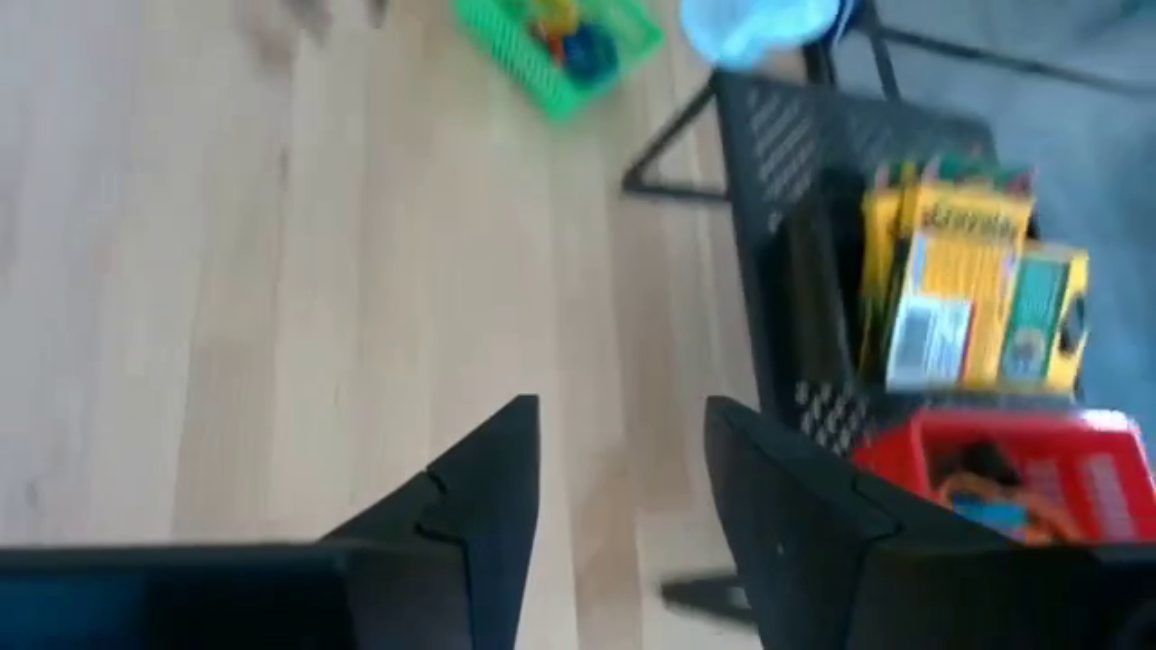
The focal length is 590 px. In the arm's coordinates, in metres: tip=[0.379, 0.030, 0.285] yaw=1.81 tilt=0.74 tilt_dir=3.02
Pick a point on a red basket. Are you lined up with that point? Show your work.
Red basket: at (1073, 452)
Where the gripper would land, going straight down: (449, 491)
Error right in the image: about 0.298 m
Error up in the image: about 0.015 m
Image right, in the arm's axes = (cos(yaw), sin(yaw)) = (cos(1.81), sin(1.81)) = (-0.237, 0.972)
Image up, in the arm's axes = (-sin(yaw), cos(yaw)) = (-0.972, -0.237)
Move = error right * image right + error up * image up = 0.298 * (-0.237, 0.972) + 0.015 * (-0.972, -0.237) = (-0.085, 0.286) m
New position = tip + move = (0.379, 0.030) + (-0.085, 0.286) = (0.294, 0.316) m
Distance to move = sqrt((-0.085)^2 + 0.286^2) = 0.298 m
Lined up (within 0.02 m)? 0.298 >= 0.02, so no
